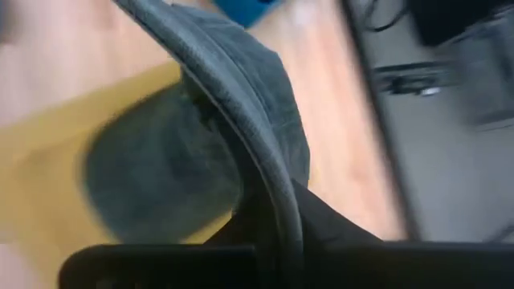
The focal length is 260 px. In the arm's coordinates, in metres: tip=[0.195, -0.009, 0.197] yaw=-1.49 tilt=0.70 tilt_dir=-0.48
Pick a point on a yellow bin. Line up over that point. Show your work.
Yellow bin: pixel (48, 161)
Going straight down, the gripper lands at: (195, 198)
Offset right in the image ≈ -0.140 m
Offset up in the image ≈ 0.035 m
Image right, in the arm's axes = (cos(yaw), sin(yaw)) = (cos(-1.49), sin(-1.49)) = (0.081, -0.997)
Image up, in the arm's axes = (-sin(yaw), cos(yaw)) = (0.997, 0.081)
Move = offset right × image right + offset up × image up = -0.140 × (0.081, -0.997) + 0.035 × (0.997, 0.081) = (0.024, 0.142) m
Goal = tip + move = (0.195, -0.009) + (0.024, 0.142) = (0.219, 0.133) m
Length of the move = √(0.024² + 0.142²) = 0.144 m
Lined up before moving (within 0.02 m)? 0.144 ≥ 0.02, so no
